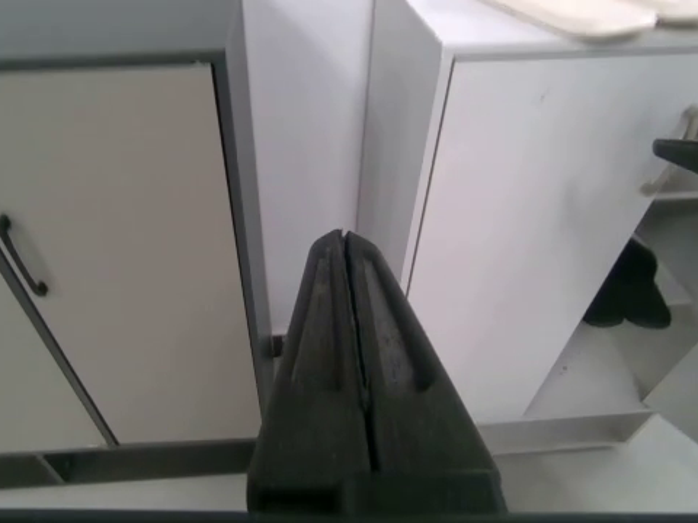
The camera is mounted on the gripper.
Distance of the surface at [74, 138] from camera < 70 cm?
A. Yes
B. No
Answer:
A
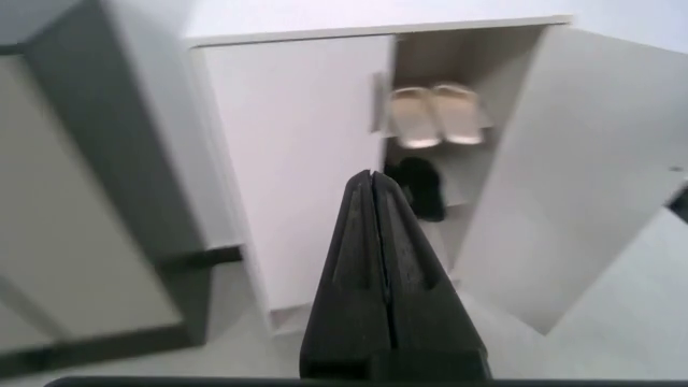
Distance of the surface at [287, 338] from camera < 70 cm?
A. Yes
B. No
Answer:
B
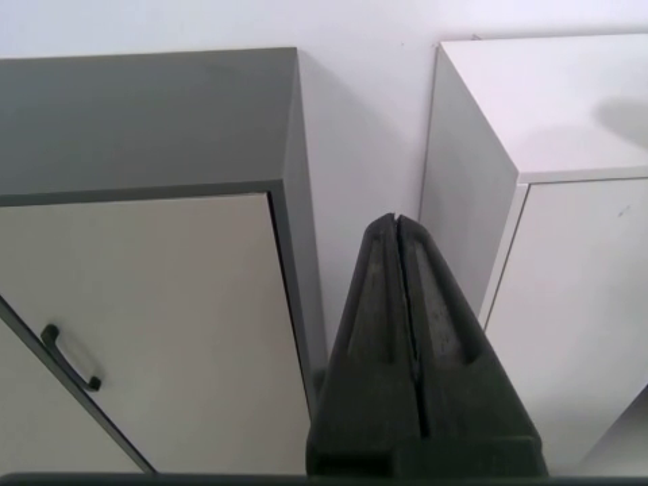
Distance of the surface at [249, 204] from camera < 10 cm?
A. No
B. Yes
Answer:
A
